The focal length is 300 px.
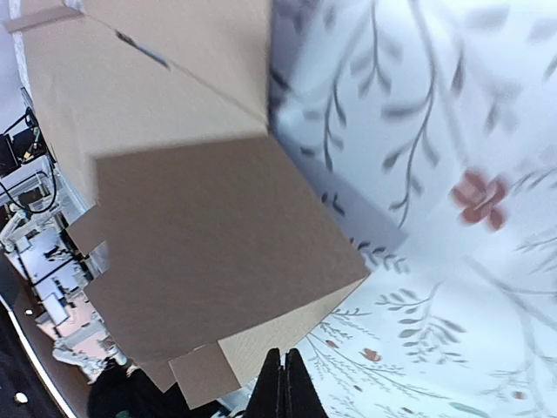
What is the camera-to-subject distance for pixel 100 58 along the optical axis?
161 mm

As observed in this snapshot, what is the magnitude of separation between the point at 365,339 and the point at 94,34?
25.0 centimetres

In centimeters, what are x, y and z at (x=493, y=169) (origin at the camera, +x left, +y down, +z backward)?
(-5.6, -1.0, -6.3)

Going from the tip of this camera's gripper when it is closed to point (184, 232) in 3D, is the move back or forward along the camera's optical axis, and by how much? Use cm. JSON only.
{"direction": "back", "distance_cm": 2.5}

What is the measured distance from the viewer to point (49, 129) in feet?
1.31

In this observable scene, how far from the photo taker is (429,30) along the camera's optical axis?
5.7 centimetres

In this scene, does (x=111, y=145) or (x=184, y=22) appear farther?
(x=111, y=145)

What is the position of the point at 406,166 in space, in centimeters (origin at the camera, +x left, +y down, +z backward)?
(-3.6, -1.2, -8.0)

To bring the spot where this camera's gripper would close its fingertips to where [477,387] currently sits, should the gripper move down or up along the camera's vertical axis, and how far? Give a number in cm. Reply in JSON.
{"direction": "down", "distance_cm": 3.2}

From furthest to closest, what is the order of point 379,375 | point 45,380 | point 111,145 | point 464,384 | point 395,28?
1. point 45,380
2. point 111,145
3. point 379,375
4. point 464,384
5. point 395,28

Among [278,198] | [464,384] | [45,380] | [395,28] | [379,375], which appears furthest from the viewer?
[45,380]

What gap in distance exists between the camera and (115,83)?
0.16 m

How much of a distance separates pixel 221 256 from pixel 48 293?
13.432 ft

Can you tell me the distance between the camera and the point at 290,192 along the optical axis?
86 millimetres

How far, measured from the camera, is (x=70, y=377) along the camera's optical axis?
2432 mm

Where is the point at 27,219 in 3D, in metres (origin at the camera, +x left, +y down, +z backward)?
(1.271, 0.058, -1.119)

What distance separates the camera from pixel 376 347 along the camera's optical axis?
13.1cm

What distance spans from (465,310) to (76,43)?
0.993 feet

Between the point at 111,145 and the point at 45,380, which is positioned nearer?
the point at 111,145

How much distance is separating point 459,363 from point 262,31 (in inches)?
5.97

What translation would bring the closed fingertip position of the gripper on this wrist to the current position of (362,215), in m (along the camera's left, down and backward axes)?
(-0.027, -0.050, -0.006)

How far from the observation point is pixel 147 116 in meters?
0.16

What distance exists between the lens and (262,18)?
8.3 centimetres

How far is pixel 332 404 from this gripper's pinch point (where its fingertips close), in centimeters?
16.2

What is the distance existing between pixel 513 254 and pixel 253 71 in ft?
0.34

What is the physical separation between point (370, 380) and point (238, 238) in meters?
0.14

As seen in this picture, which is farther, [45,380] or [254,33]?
[45,380]
